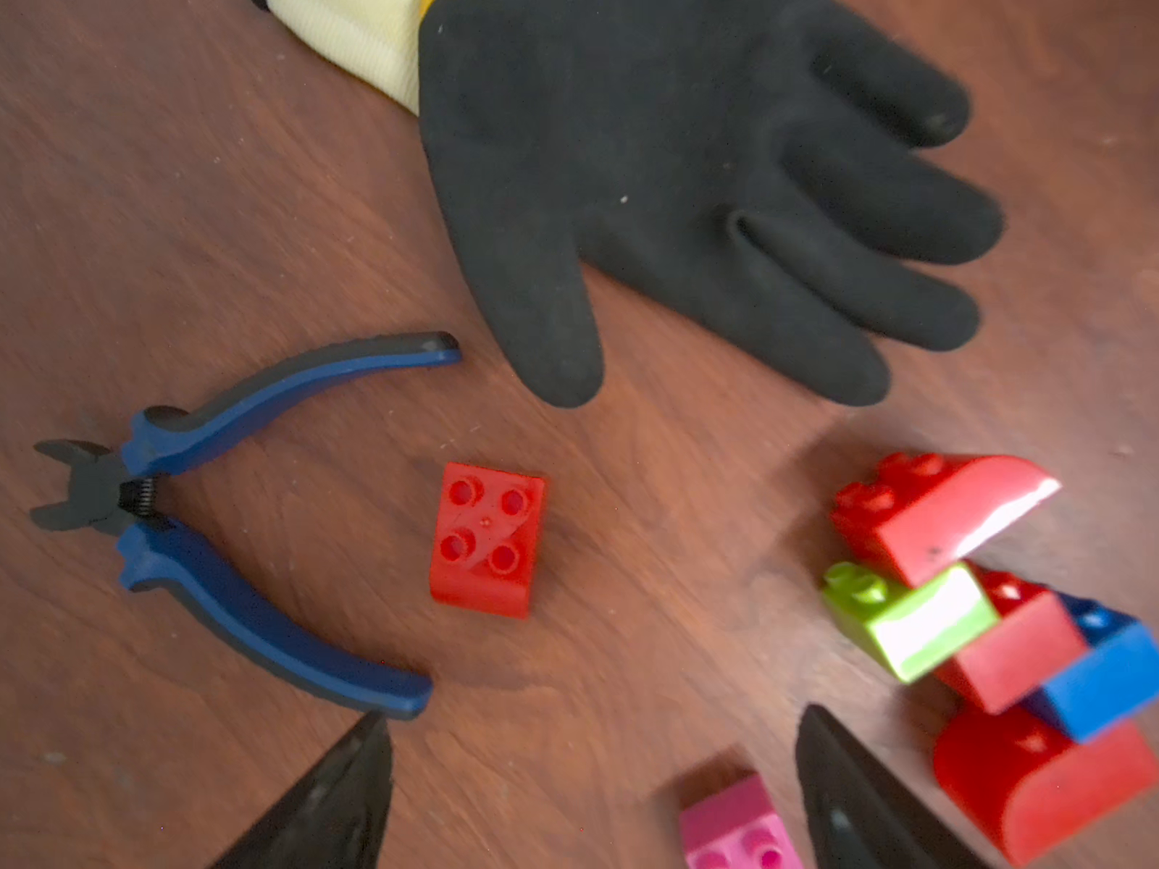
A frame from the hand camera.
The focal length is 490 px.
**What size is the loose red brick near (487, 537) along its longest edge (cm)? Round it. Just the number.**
4

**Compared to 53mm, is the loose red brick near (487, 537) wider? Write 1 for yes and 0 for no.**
0

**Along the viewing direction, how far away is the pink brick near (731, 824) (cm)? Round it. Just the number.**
16

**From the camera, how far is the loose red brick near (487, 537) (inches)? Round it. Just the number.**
6

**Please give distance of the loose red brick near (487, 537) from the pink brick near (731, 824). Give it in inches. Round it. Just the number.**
5

